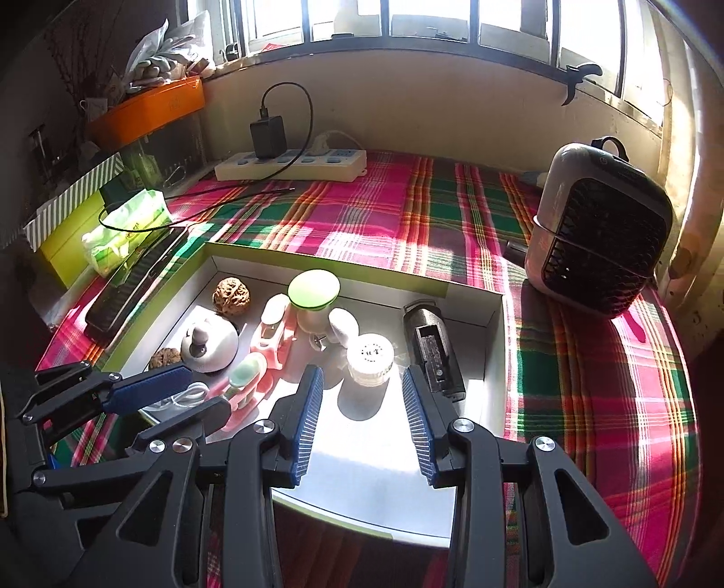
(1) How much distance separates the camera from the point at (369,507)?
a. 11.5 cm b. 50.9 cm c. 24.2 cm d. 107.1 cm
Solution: a.
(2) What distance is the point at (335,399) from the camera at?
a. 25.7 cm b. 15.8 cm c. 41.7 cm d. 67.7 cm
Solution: b.
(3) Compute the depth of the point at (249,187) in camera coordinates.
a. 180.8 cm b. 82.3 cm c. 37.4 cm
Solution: c.
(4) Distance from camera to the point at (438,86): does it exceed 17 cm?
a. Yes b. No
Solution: a.
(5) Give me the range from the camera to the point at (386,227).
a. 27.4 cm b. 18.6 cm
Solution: a.
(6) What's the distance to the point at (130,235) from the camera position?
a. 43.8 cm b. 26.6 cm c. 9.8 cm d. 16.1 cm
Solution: b.
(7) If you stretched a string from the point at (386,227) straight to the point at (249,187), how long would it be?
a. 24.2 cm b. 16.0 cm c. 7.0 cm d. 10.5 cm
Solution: a.
